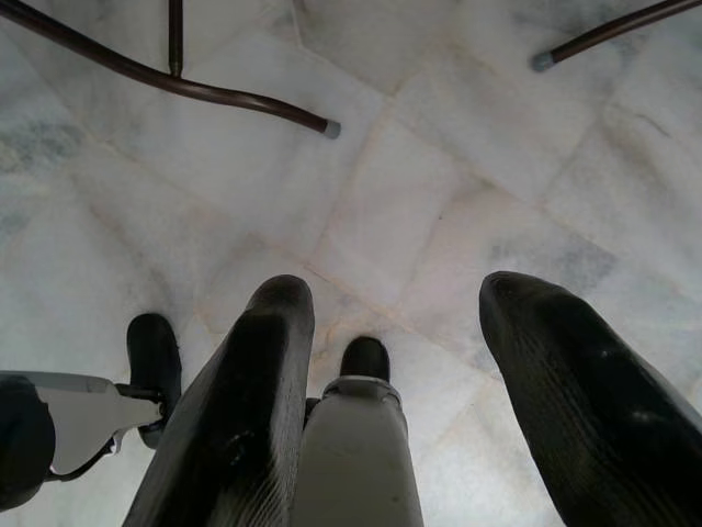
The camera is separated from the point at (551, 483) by 8.0 cm.
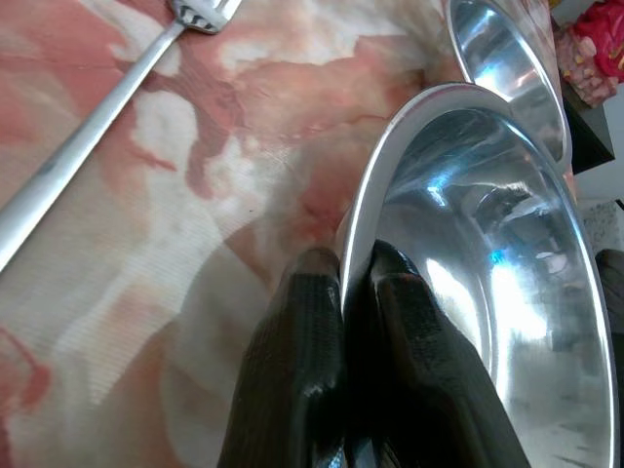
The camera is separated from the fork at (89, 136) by 11.1 cm.
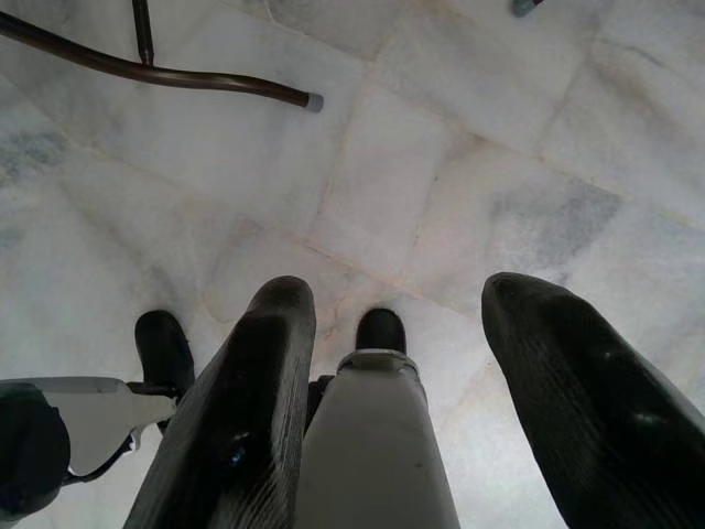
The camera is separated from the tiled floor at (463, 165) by 65.1 cm.
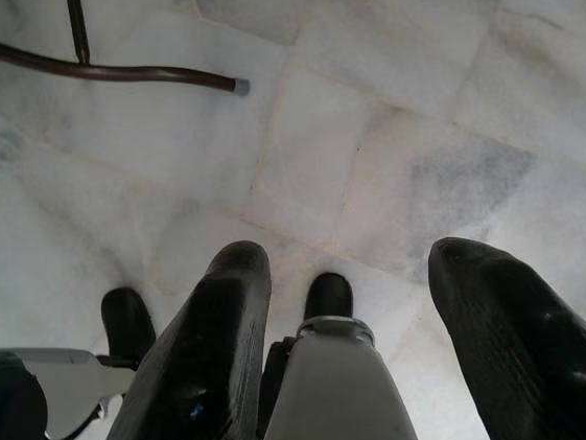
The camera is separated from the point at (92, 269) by 70.0 cm.
